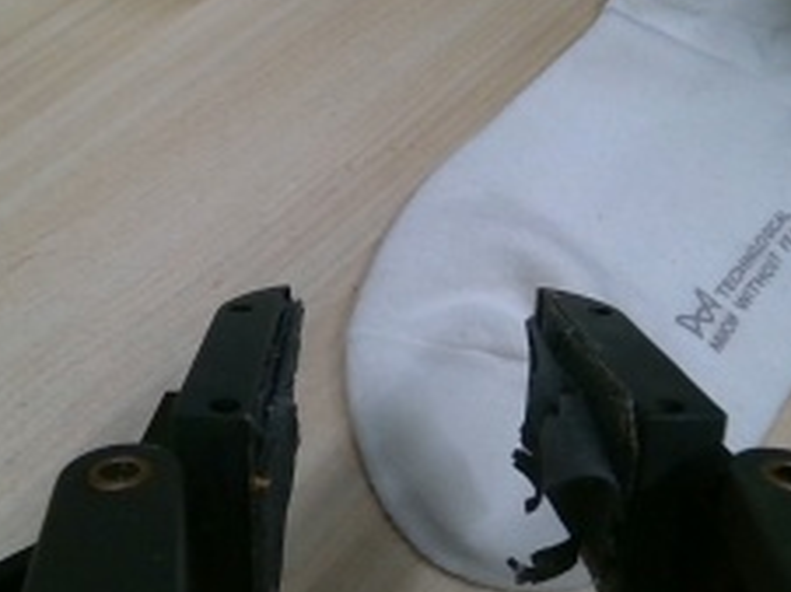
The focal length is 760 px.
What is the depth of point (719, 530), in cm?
7.0
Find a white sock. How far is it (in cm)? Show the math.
Position in the image: (691, 176)
Endpoints: (484, 131), (788, 389)
Size in pixels = √((788 - 484)² + (389 - 131)²) = 399 px
Physical size ≈ 8.0 cm
Depth = focal length × physical size / size in pixels = 760 × 8.0 / 399 = 15.2 cm
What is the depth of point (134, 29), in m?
0.168
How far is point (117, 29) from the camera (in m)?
0.168
